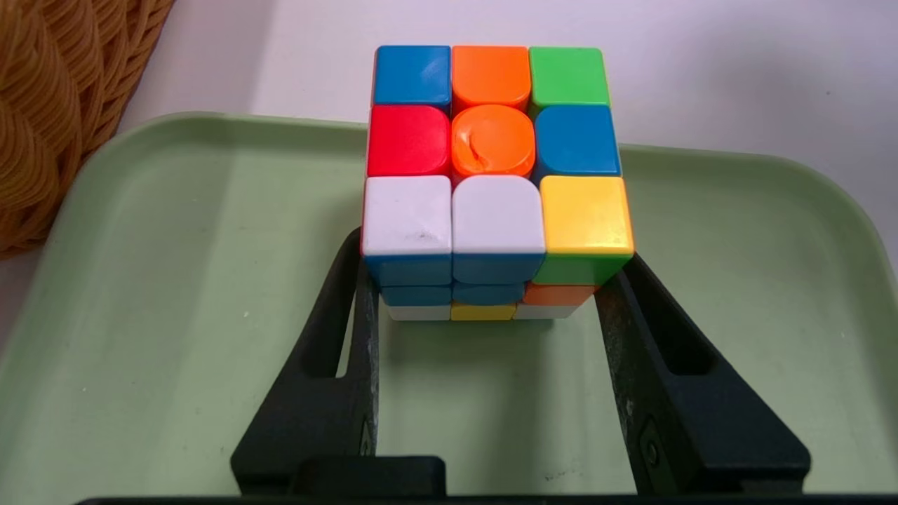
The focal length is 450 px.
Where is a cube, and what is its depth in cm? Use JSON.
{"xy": [591, 247], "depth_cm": 9.8}
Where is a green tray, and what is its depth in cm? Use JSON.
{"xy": [210, 214], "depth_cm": 15.6}
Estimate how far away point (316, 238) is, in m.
0.155
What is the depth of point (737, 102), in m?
0.194
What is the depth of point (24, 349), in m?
0.128
